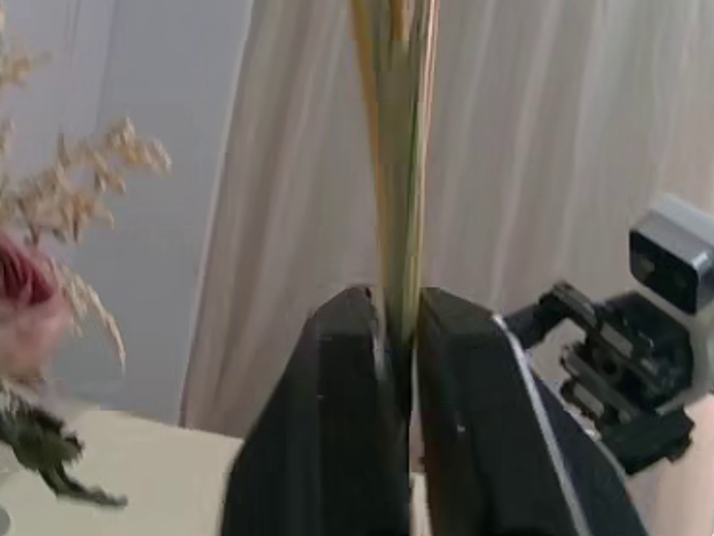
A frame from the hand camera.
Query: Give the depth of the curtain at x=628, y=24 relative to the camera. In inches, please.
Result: 50.4 inches.
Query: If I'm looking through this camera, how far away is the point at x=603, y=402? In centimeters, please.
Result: 37.6 centimeters.
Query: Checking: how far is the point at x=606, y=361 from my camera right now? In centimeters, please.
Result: 37.4 centimeters.
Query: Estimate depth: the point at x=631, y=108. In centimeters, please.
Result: 130.3 centimeters.
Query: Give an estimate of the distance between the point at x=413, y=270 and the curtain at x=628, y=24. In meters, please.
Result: 1.332 meters.
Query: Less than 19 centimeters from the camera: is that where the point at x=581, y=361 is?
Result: No.
